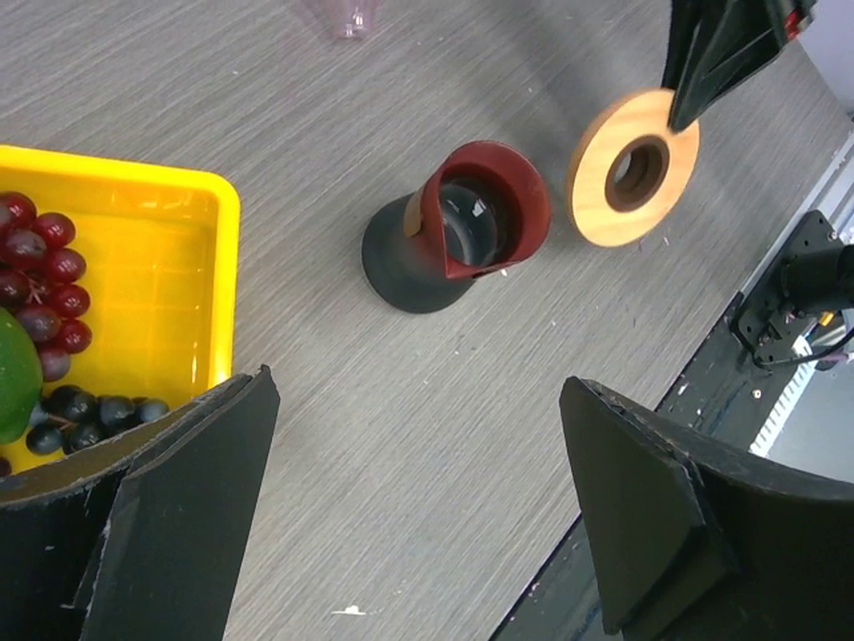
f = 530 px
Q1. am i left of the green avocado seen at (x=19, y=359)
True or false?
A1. false

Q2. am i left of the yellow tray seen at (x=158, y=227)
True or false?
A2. false

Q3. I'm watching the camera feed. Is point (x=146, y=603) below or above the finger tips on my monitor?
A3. below

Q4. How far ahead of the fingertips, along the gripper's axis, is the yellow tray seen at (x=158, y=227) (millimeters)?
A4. about 188 mm

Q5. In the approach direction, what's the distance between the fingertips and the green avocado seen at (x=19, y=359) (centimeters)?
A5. about 6.6 cm

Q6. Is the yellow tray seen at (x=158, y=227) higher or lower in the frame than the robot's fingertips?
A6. higher

